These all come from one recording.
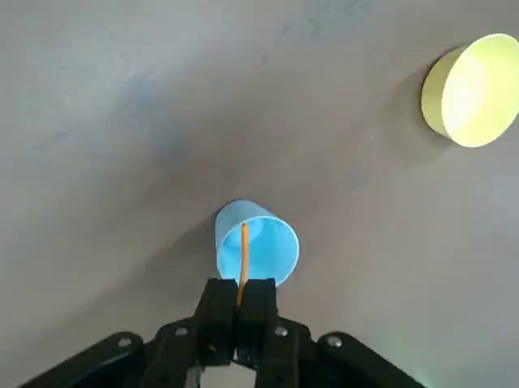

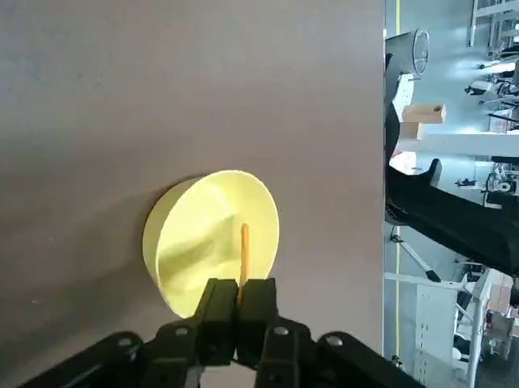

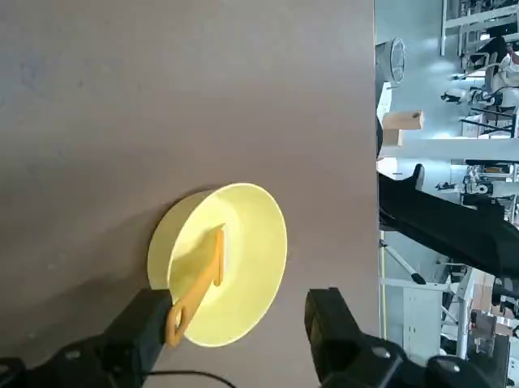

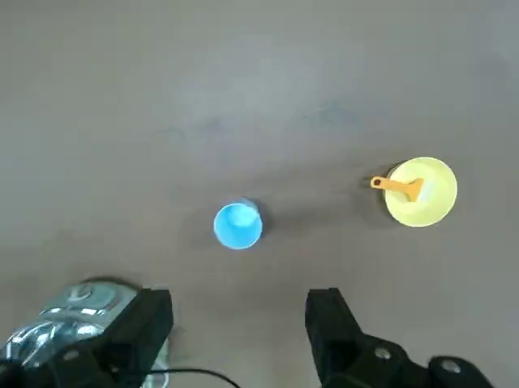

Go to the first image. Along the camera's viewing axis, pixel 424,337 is 52.4 centimetres out.
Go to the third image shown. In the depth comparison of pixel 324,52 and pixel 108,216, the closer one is pixel 108,216.
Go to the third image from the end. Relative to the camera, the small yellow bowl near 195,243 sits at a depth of 27.1 centimetres.
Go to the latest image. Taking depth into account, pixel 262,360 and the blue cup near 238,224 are 30.1 centimetres apart.
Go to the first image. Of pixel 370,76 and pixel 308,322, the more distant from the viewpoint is pixel 308,322.
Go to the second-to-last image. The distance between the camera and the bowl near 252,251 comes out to 28.0 centimetres.
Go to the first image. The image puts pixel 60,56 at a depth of 25.9 centimetres.
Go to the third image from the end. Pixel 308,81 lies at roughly 35.6 centimetres from the camera.
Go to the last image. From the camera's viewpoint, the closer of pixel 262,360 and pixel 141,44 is pixel 141,44.
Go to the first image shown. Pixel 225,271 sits 30.3 centimetres from the camera.
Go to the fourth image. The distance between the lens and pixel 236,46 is 51.8 centimetres.
